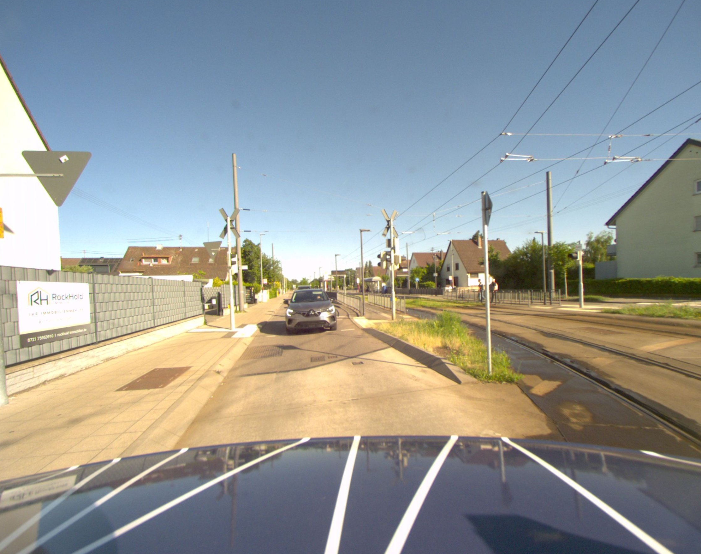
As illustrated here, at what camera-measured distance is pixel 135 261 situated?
5263 cm

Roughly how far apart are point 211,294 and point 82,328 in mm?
19937

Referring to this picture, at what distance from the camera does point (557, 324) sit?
33.3 feet

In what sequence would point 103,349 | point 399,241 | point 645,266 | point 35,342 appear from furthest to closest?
1. point 645,266
2. point 399,241
3. point 103,349
4. point 35,342

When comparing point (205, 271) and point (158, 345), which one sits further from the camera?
point (205, 271)

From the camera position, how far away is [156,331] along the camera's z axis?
881 centimetres

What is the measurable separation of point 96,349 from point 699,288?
2959 cm

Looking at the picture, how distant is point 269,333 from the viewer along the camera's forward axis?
11.4 metres

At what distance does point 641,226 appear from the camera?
2487cm

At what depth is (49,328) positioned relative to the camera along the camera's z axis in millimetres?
4906

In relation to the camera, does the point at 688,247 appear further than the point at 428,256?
No

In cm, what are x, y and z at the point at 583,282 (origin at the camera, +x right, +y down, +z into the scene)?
(2056, 53, 2485)

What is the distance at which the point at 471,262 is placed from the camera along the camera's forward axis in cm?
5111

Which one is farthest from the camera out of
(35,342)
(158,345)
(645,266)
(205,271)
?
(205,271)

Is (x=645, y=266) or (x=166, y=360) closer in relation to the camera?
(x=166, y=360)

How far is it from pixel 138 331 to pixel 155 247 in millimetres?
58406

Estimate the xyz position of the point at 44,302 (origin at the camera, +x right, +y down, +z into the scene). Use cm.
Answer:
(-503, 43, 484)

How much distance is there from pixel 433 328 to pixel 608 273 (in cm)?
2909

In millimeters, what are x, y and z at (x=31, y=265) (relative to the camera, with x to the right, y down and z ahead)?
(-11436, -382, 10646)

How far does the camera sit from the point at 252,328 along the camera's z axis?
12938 millimetres

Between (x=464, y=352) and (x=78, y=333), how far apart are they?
7.70 m

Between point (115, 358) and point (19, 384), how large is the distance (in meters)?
2.37

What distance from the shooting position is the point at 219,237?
11.6 m
